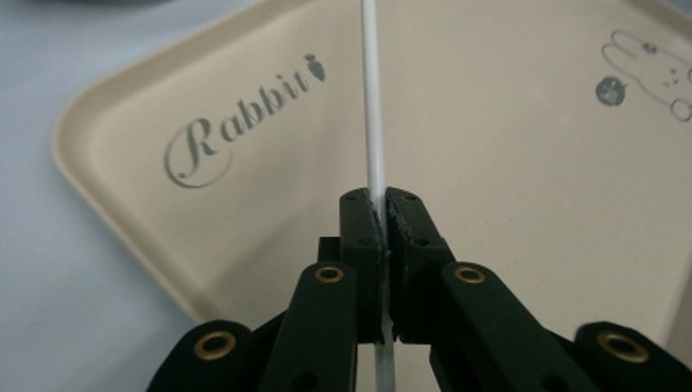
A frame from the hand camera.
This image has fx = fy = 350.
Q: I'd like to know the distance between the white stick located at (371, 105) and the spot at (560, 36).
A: Estimated: 205 mm.
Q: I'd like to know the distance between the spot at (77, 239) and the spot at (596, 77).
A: Estimated: 302 mm.
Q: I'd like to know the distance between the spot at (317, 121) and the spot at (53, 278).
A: Estimated: 126 mm.
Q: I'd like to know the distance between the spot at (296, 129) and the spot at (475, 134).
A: Estimated: 97 mm.
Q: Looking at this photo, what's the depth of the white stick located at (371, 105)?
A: About 122 mm.
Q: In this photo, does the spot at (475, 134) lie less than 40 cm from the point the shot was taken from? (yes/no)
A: yes
